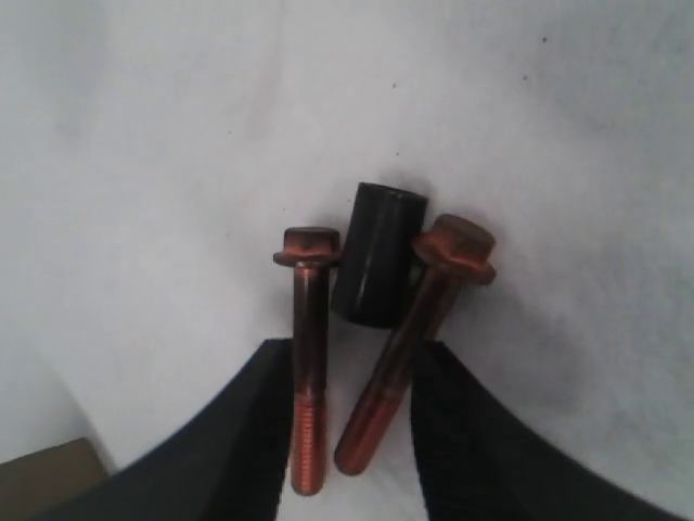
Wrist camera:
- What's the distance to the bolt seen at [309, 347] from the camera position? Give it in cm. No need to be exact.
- 14 centimeters
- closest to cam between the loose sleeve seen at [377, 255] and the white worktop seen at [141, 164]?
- The loose sleeve
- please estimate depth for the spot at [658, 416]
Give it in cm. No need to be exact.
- 11 centimeters
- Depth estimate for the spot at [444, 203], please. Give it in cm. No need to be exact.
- 13 centimeters
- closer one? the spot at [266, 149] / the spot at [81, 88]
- The spot at [266, 149]
